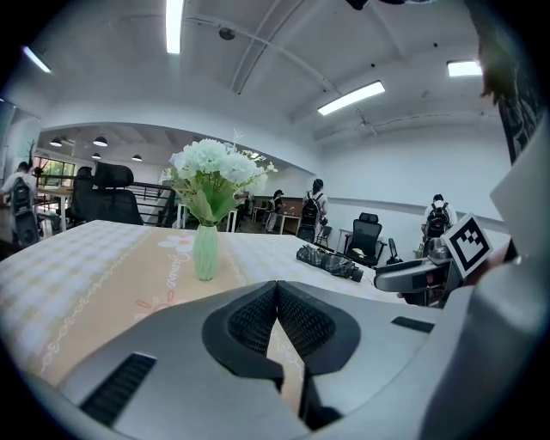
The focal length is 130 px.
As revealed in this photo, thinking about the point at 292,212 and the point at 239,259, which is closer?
the point at 239,259

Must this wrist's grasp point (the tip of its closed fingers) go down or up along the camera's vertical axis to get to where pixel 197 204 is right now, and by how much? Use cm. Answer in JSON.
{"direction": "up", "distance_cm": 8.0}

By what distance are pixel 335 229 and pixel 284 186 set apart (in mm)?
2103

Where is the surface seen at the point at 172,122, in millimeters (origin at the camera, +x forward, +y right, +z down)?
(1494, -1675, -1586)

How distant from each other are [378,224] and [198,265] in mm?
2320

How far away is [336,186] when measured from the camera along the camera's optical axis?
284.2cm

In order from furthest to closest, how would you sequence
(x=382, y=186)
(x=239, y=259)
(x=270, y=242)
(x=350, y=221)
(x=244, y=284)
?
1. (x=350, y=221)
2. (x=382, y=186)
3. (x=270, y=242)
4. (x=239, y=259)
5. (x=244, y=284)

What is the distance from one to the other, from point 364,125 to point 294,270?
3129 millimetres

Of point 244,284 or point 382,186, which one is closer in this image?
point 244,284

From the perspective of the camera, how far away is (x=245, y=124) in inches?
82.46

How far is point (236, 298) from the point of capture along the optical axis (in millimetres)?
76

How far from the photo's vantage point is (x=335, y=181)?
9.376ft

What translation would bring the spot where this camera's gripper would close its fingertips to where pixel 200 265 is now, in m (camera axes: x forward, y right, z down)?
(0.145, -0.171, 0.050)

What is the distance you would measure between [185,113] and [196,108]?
21.3cm

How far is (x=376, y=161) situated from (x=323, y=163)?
1.302 meters

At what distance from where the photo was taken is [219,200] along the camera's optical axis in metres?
0.220

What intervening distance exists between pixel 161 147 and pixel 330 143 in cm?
499.2

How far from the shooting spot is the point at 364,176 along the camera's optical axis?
2.357 metres

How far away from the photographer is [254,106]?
2099mm

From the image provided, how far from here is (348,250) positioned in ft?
6.180

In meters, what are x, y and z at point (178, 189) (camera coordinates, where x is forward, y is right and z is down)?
(0.216, -0.187, -0.058)

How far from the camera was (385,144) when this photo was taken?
78.76 inches

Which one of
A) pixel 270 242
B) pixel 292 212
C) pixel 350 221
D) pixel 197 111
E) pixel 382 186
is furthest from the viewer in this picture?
pixel 292 212

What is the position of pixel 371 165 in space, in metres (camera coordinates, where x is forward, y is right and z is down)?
(2.245, 2.029, -1.132)

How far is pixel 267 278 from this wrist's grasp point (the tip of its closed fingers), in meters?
0.244

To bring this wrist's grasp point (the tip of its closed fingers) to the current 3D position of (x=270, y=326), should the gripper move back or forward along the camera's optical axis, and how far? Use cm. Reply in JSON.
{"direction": "back", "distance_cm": 2.1}
